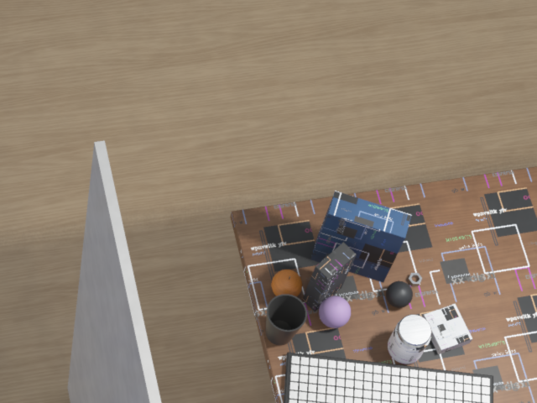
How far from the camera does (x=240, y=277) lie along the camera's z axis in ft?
15.105

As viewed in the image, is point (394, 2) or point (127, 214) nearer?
point (127, 214)

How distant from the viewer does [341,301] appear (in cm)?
350.2

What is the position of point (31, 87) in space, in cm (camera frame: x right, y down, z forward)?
(-66.7, -32.0, 478.0)

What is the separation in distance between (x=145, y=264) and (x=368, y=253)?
1.197 meters

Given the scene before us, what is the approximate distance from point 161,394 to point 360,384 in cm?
106.0

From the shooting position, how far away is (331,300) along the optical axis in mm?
3502

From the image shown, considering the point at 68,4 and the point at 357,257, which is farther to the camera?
the point at 68,4

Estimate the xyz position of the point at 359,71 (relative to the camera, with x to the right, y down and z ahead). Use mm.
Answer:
(266, -379, 4962)

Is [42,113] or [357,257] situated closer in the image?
[357,257]

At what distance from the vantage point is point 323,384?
11.365 ft

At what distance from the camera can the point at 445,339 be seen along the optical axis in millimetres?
3538

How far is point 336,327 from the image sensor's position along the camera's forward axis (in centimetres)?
351.0

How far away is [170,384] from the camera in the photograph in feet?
14.551

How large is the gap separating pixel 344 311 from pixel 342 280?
0.246 feet

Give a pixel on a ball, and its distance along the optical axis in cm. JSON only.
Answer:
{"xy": [398, 294], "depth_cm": 354.0}

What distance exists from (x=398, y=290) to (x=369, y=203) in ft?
0.714

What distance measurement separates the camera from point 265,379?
14.694ft
